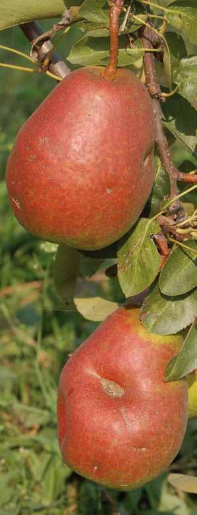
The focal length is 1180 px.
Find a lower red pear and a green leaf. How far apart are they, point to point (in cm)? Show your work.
Lower red pear: pixel (122, 404), depth: about 60.7 cm
Green leaf: pixel (138, 258), depth: about 60.1 cm
Gap across the image: about 7.6 cm
Depth gap = 60.7 - 60.1 = 0.6 cm
Straight-line distance = sqrt(gap across the image^2 + depth gap^2) = sqrt(7.6^2 + 0.6^2) = 7.6 cm
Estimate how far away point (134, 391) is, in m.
0.61
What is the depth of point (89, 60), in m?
0.58
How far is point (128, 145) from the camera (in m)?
0.56
